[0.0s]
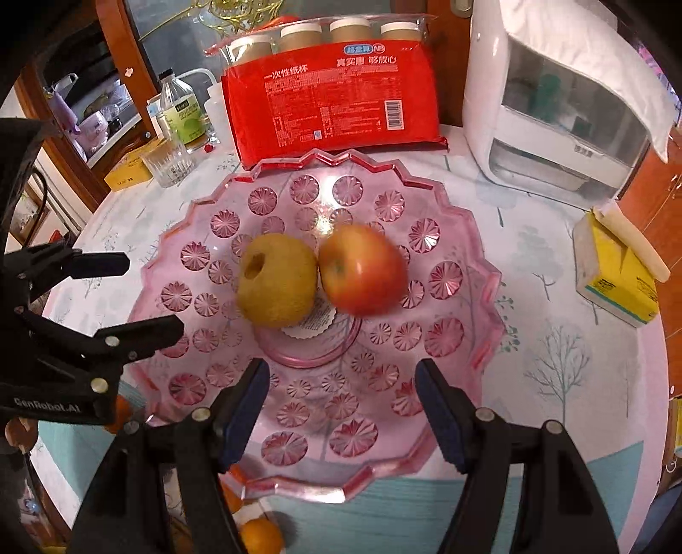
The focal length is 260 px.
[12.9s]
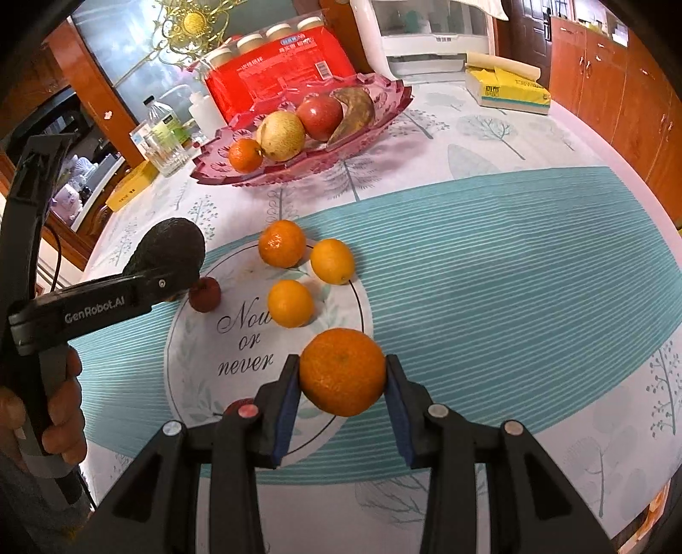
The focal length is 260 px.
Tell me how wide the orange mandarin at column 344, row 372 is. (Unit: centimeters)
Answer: 4
